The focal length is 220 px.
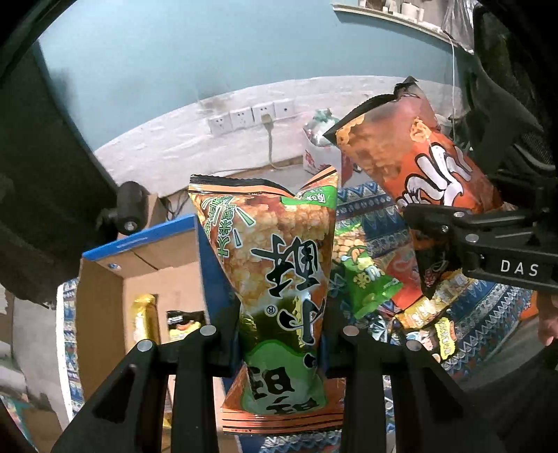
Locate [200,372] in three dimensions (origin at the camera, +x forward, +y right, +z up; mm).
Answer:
(54, -25, -44)

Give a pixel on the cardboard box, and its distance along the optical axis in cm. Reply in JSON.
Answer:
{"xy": [146, 275], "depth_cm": 32.6}

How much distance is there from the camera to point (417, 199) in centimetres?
11.8

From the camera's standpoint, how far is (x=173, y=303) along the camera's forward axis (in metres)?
0.301

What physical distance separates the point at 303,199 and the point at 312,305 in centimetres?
4.5

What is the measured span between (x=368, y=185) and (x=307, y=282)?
0.347 metres

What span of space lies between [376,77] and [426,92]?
1.187 ft

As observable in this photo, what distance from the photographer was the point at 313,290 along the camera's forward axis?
81mm

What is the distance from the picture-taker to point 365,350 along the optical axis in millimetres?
65

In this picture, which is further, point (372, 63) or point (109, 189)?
point (109, 189)

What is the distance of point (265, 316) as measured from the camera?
0.079 meters

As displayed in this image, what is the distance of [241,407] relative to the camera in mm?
78

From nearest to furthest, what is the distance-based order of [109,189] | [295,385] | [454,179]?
[295,385], [454,179], [109,189]

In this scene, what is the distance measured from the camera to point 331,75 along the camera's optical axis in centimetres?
62.9

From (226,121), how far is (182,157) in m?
0.233

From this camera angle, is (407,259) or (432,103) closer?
(407,259)

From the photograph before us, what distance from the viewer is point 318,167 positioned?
78.9 cm

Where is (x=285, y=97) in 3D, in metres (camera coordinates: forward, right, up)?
(0.680, 0.029, 0.511)
